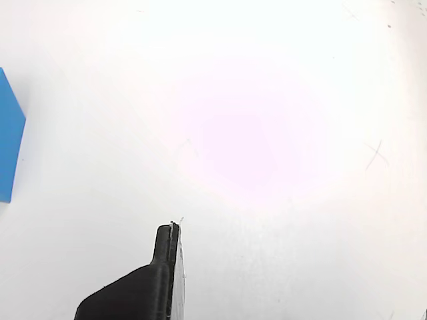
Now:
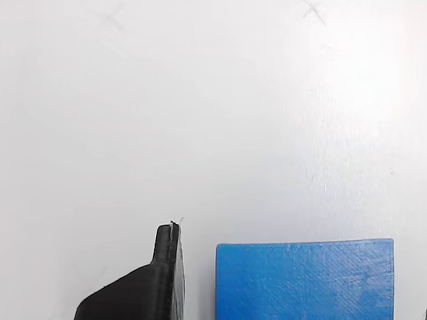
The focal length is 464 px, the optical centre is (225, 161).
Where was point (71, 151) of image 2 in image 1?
out of view
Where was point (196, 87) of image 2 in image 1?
out of view
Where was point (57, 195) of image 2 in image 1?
out of view
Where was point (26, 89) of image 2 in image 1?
out of view
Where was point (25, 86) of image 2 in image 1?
out of view
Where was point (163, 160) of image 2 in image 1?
out of view
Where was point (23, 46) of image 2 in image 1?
out of view
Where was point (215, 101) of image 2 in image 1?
out of view
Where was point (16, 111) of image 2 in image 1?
out of view
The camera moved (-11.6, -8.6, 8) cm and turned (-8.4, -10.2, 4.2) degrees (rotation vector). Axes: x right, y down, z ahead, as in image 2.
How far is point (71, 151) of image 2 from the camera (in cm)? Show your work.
Match in image 1: out of view, so can't triangulate
Depth by eye ≈ 18.8 cm
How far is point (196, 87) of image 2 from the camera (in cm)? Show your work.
Match in image 1: out of view, so can't triangulate
Depth by eye ≈ 19.1 cm
